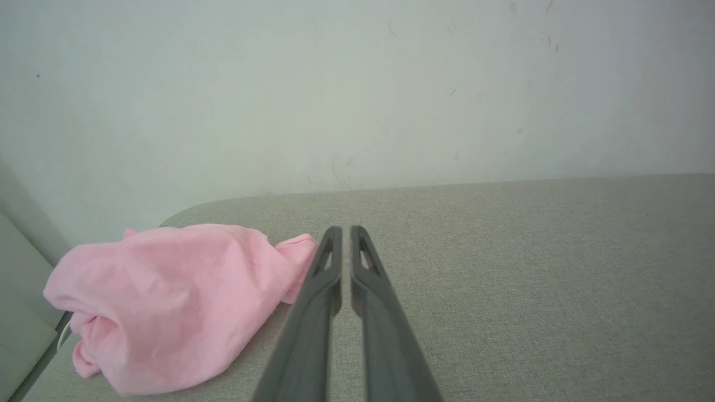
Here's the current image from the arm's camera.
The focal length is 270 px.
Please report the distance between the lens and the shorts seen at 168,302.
21.4 cm

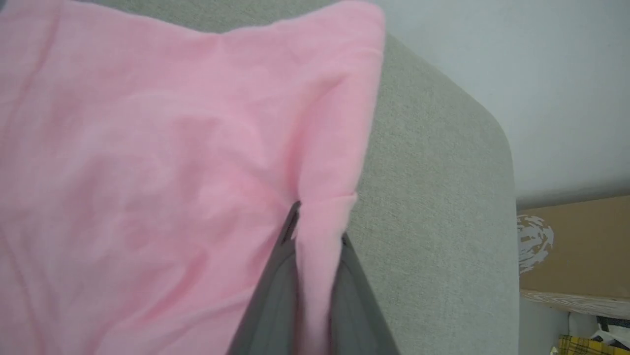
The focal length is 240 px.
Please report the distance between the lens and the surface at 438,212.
24.3 cm

